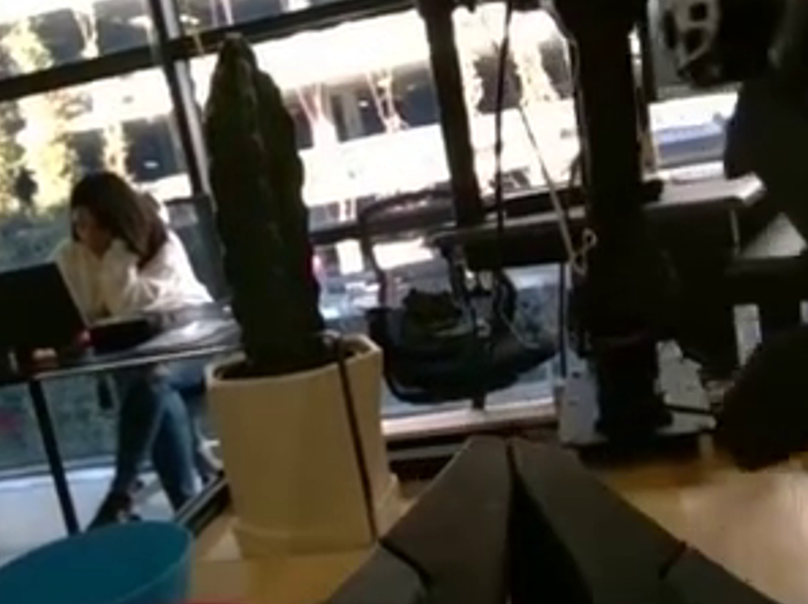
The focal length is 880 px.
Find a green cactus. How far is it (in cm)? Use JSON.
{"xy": [246, 121], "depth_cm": 59.8}
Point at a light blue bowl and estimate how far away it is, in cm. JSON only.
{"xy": [107, 572], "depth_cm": 50.0}
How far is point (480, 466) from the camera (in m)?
0.09
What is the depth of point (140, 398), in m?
2.75
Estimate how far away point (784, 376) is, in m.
0.29
